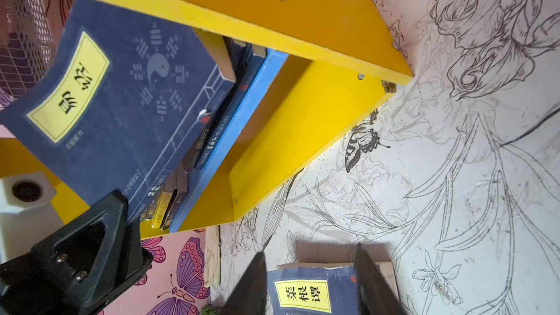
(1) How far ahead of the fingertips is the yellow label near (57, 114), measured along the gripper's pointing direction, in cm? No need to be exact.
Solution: Still 12 centimetres.
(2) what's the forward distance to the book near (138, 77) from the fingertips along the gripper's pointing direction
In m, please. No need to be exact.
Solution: Close to 0.10 metres.
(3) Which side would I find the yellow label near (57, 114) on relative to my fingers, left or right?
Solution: left
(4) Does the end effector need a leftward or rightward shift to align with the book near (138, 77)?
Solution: Left!
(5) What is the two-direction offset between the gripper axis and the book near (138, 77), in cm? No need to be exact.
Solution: Move 12 centimetres left and 4 centimetres up.
